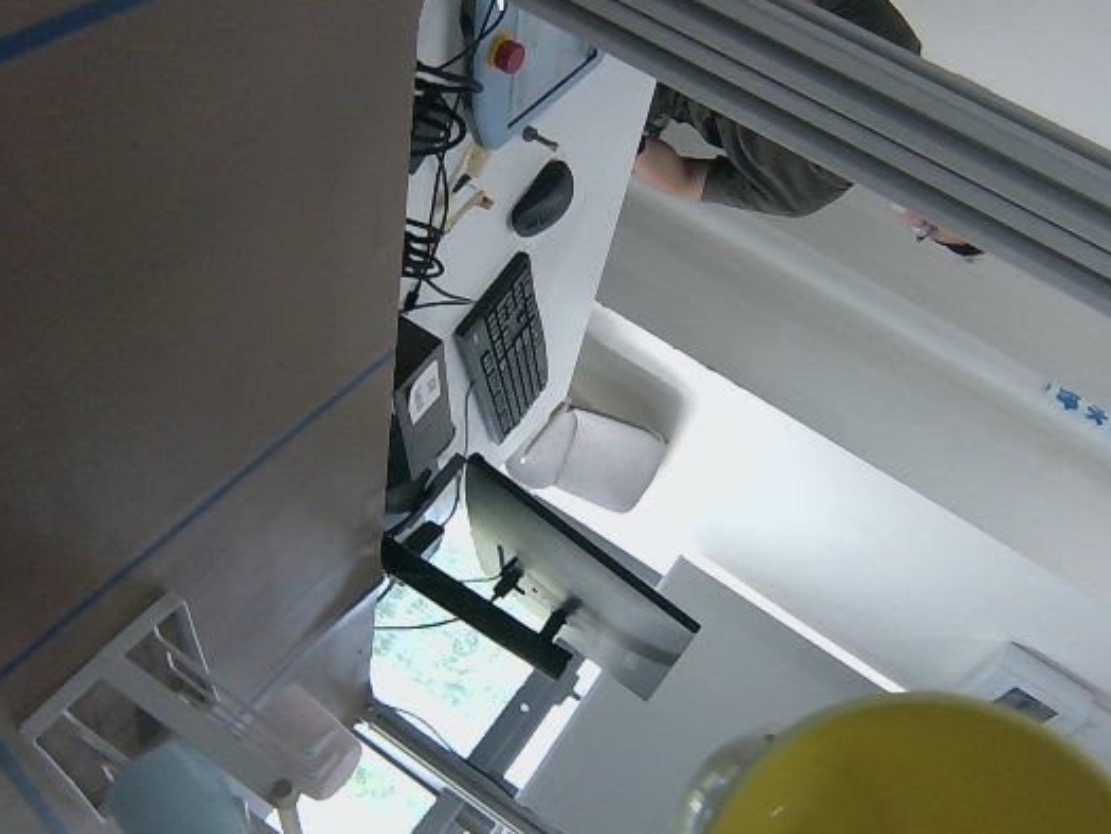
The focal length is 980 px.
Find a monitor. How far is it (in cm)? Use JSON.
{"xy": [593, 595], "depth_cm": 114.3}
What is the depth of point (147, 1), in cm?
42.5
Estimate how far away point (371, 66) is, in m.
0.59
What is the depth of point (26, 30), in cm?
38.2
